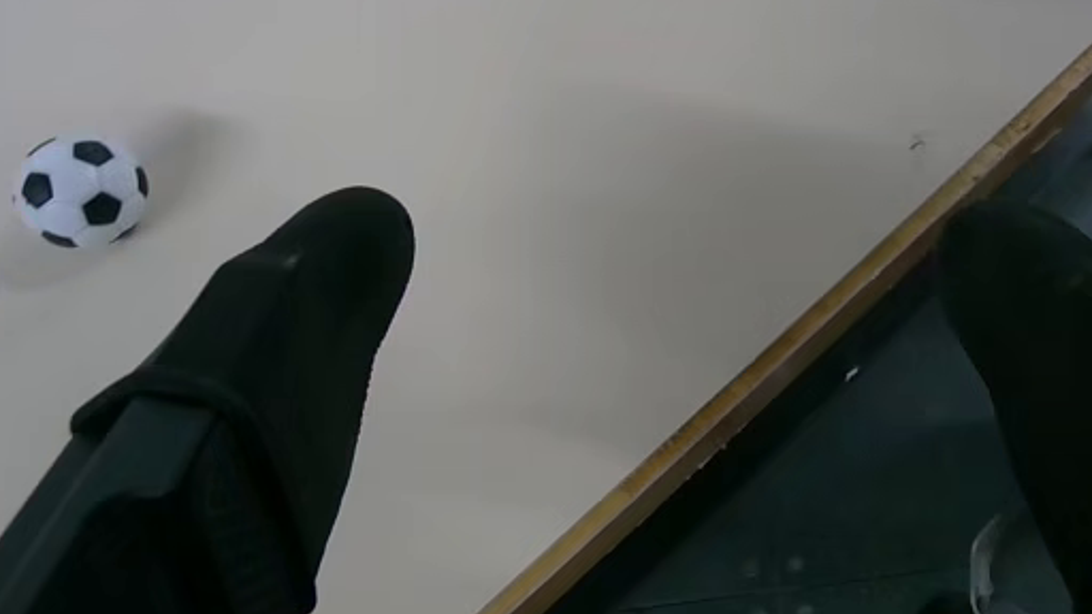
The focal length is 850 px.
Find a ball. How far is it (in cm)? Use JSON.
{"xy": [79, 195], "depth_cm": 17.4}
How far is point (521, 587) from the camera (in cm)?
12.4
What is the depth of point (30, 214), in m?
0.17
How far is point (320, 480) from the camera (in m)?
0.08
